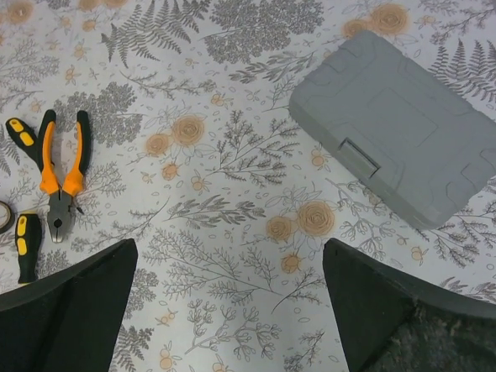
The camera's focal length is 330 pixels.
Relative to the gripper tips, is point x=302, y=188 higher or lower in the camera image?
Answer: In the camera image, point x=302, y=188 appears higher than the gripper tips.
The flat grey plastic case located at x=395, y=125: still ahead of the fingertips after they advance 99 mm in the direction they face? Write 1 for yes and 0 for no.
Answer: 1
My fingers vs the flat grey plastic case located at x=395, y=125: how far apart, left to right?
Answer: 0.161 m to the right or so.
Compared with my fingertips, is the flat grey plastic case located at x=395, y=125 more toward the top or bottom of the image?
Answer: The flat grey plastic case located at x=395, y=125 is closer to the top edge than the fingertips.
